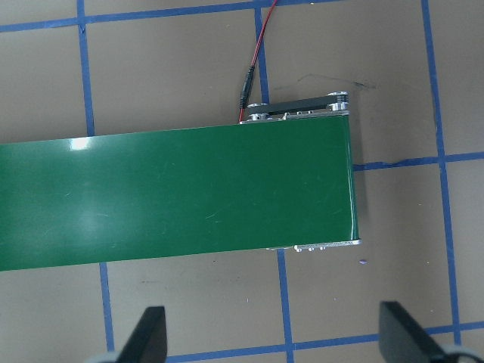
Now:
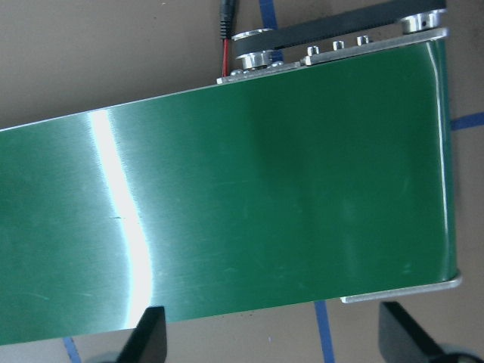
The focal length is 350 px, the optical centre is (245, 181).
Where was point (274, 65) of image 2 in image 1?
[268, 119]
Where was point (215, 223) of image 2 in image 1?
[229, 197]
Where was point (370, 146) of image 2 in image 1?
[313, 162]
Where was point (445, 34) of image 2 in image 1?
[348, 113]
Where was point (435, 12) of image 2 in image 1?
[343, 103]
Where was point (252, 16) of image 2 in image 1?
[256, 97]
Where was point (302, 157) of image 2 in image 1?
[279, 165]
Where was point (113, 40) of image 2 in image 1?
[179, 101]
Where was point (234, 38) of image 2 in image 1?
[248, 106]
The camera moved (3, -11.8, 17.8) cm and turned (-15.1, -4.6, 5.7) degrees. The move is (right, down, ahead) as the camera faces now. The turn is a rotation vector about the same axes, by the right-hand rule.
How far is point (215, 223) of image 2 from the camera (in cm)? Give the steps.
In image 1: (229, 197)
Lens distortion: small
Without the rotation = (229, 197) rotated by (15.1, 4.6, -5.7) degrees = (254, 104)
Shift in y = 104 − 223 = -119 px
Pixels from centre = 104 − 181 = -77 px
Depth = (focal length × move down − pixels from centre × move ahead) / shift = (350 × (-11.8) − (-77) × 17.8) / (-119) = (-4130 − (-1370.6)) / (-119) = -2759.4 / (-119) = 23.2 cm
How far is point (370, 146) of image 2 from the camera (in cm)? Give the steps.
In image 1: (313, 162)
Lens distortion: small
Without the rotation = (313, 162) rotated by (15.1, 4.6, -5.7) degrees = (340, 56)
Shift in y = 56 − 146 = -90 px
Pixels from centre = 56 − 181 = -125 px
Depth = (focal length × move down − pixels from centre × move ahead) / shift = (350 × (-11.8) − (-125) × 17.8) / (-90) = (-4130 − (-2225)) / (-90) = -1905 / (-90) = 21.2 cm
